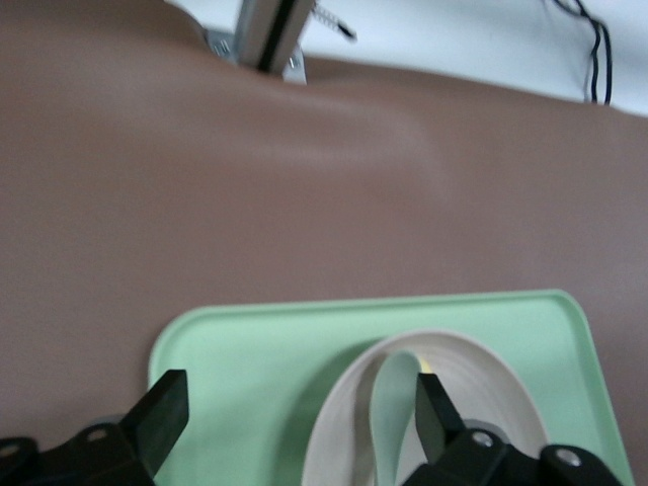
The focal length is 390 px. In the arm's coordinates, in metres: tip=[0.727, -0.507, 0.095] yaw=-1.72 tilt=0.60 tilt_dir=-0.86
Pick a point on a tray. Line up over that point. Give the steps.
Tray: at (264, 363)
Where the gripper would land: (255, 395)
Offset right in the picture ≈ 0.004 m
Offset up in the picture ≈ 0.018 m
Picture right, in the arm's axes = (cos(yaw), sin(yaw)) = (cos(-1.72), sin(-1.72)) = (-0.149, -0.989)
Picture up, in the arm's axes = (-sin(yaw), cos(yaw)) = (0.989, -0.149)
Move = offset right · picture right + offset up · picture up = 0.004 · (-0.149, -0.989) + 0.018 · (0.989, -0.149) = (0.017, -0.007) m
New position = tip + move = (0.727, -0.507) + (0.017, -0.007) = (0.744, -0.514) m
Length of the move = √(0.017² + (-0.007)²) = 0.018 m
Lined up already (within 0.02 m)? 0.018 < 0.02, so yes
